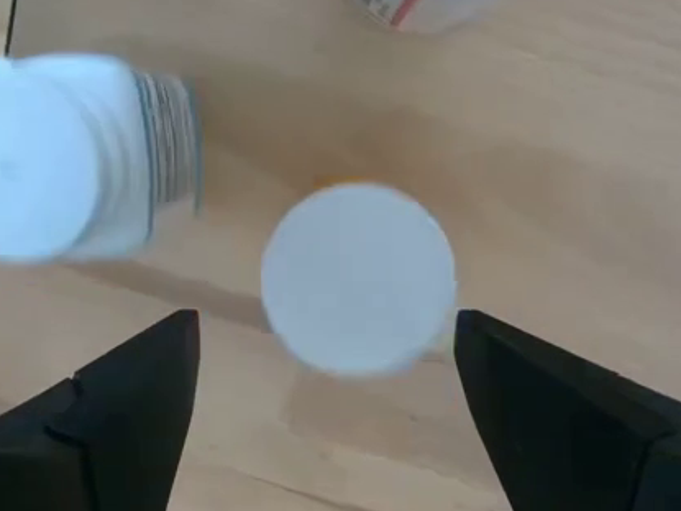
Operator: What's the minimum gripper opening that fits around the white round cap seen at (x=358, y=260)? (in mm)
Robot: 44 mm.
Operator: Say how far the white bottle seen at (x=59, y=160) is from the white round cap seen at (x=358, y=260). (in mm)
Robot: 67 mm.
